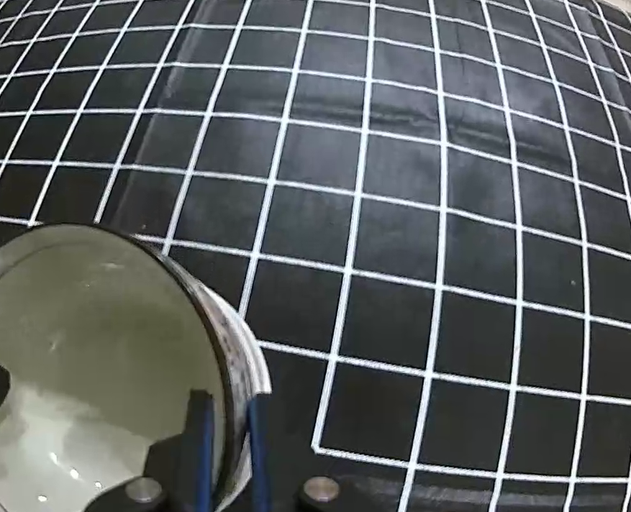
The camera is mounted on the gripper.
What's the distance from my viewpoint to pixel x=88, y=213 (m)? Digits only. 0.245
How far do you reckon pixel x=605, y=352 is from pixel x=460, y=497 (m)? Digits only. 0.125
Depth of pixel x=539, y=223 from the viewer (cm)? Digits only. 25.1
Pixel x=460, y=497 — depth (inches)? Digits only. 7.6
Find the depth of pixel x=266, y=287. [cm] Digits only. 23.1
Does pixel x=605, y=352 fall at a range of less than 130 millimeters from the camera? no
